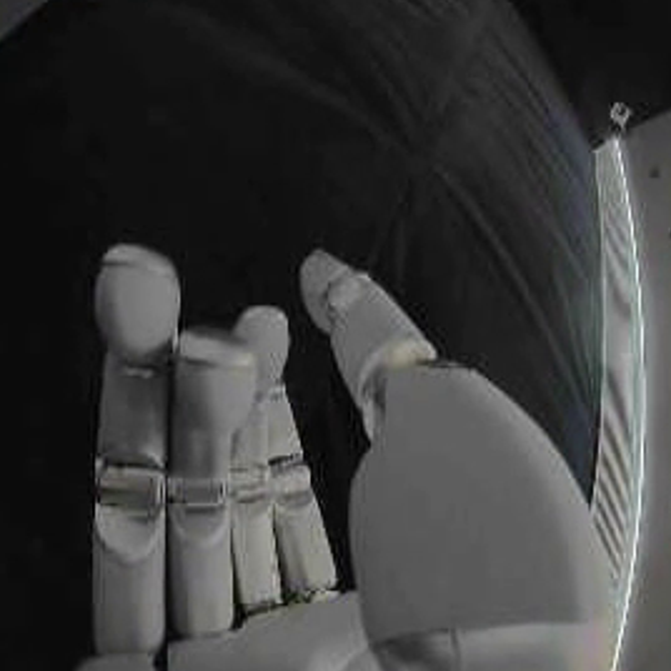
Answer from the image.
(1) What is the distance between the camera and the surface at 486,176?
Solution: approximately 109.5 centimeters
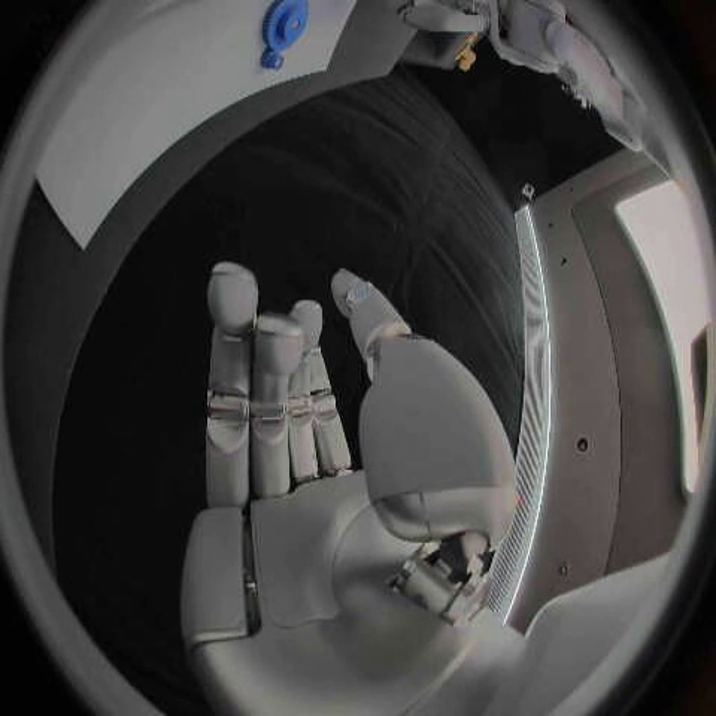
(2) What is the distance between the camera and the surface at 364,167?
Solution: approximately 77.6 centimeters
